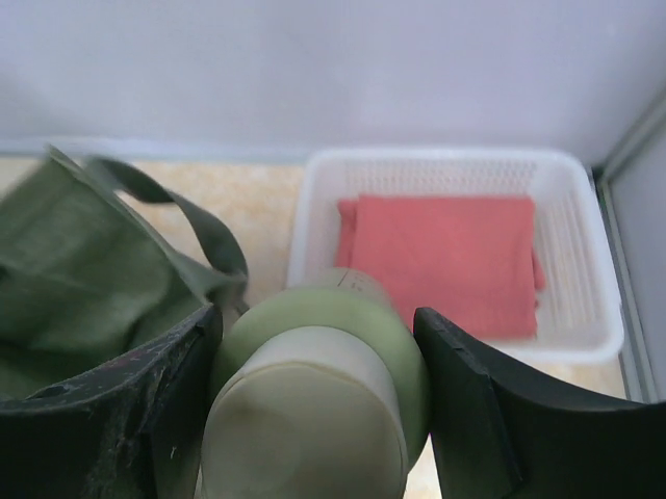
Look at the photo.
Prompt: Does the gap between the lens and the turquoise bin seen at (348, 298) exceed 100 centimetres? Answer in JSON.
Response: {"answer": null}

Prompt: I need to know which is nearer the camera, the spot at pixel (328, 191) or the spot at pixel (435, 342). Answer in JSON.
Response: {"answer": "spot at pixel (435, 342)"}

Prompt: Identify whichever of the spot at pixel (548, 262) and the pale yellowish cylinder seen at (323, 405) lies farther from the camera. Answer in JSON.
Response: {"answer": "spot at pixel (548, 262)"}

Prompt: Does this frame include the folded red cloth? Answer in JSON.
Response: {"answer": true}

